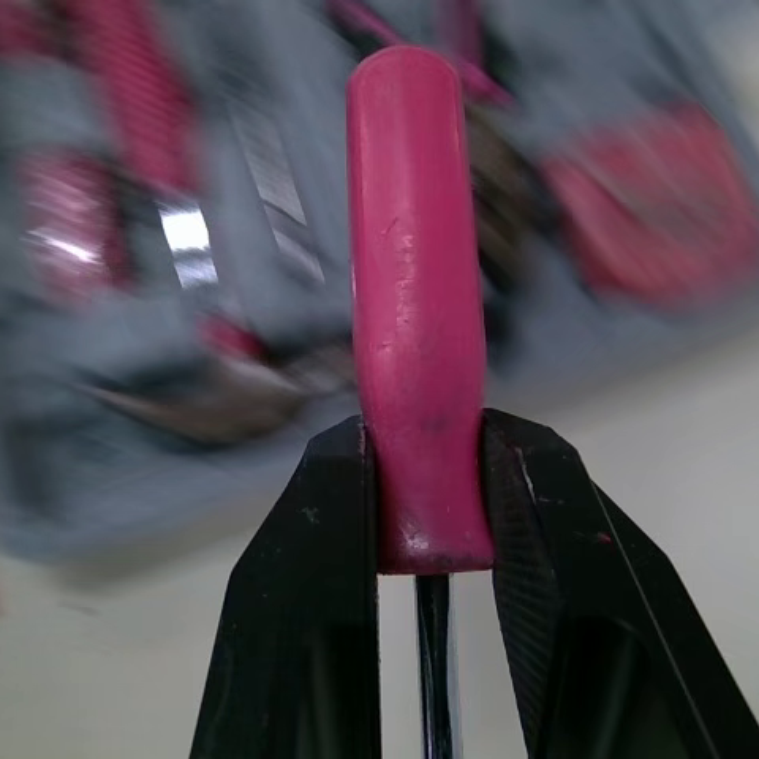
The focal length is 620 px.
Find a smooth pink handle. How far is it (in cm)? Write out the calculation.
Position in the image: (421, 343)
Edge pixels: (399, 46), (435, 573)
Apparent size = sqrt((435 - 399)^2 + (573 - 46)^2) = 528 px
True size: about 8.3 cm
Depth = focal length * true size / apparent size = 620 * 8.3 / 528 = 9.7 cm
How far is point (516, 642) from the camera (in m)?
0.073
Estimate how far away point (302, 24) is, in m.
0.195
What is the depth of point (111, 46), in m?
0.185
